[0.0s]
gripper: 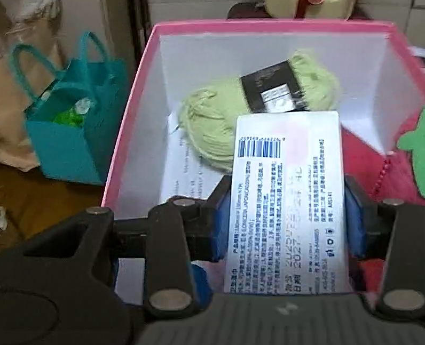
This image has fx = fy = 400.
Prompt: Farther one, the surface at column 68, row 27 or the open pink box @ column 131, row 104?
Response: the surface at column 68, row 27

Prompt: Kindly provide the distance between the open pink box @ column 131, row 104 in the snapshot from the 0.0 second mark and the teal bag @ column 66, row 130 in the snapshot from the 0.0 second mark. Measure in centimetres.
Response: 64.9 cm

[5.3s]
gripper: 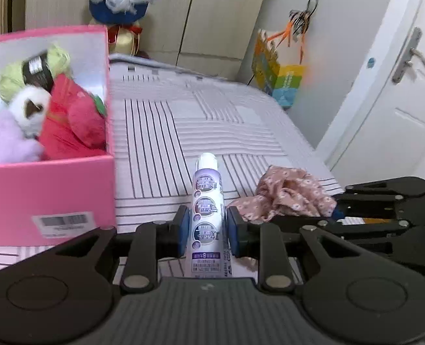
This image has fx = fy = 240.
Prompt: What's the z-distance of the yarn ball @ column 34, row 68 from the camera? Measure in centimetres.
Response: 23.6 cm

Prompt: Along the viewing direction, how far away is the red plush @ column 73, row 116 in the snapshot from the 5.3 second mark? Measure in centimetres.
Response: 21.0 cm

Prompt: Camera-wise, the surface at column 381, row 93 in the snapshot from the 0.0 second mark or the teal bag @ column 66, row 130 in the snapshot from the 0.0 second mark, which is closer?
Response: the surface at column 381, row 93 in the snapshot from the 0.0 second mark

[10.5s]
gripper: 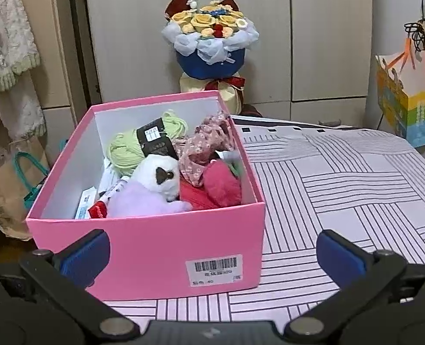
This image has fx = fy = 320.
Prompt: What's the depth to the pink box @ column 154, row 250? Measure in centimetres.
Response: 25.9 cm

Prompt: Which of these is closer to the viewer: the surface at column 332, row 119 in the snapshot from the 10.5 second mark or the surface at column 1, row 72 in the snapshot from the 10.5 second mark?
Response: the surface at column 1, row 72 in the snapshot from the 10.5 second mark

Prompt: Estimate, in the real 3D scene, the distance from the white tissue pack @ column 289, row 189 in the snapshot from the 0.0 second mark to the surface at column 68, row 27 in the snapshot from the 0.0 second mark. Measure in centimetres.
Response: 117.8 cm

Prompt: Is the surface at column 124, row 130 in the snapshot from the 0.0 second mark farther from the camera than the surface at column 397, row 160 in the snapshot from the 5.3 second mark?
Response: no

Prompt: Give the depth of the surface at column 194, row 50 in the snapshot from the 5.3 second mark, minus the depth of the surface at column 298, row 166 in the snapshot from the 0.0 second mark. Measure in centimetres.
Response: 87.4 cm

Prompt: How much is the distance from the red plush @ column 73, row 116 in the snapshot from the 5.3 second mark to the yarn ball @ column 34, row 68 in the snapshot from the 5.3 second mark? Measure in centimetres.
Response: 12.9 cm

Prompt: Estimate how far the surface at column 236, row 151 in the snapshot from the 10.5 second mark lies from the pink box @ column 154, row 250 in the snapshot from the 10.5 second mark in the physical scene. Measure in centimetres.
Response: 15.5 cm

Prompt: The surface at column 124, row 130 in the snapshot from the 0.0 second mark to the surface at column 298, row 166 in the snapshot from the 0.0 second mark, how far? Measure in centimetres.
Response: 12.4 cm

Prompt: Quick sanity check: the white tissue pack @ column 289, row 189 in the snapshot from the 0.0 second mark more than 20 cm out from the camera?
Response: no

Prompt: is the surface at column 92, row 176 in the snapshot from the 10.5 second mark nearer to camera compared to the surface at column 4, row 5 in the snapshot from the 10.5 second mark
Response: yes

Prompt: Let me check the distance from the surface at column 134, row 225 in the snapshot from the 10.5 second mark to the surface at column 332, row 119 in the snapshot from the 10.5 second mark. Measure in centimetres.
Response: 117.2 cm

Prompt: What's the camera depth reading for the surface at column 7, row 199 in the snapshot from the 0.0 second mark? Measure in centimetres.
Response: 115.1 cm

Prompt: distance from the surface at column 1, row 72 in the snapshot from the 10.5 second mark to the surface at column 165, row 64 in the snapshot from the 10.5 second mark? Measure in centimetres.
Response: 58.6 cm

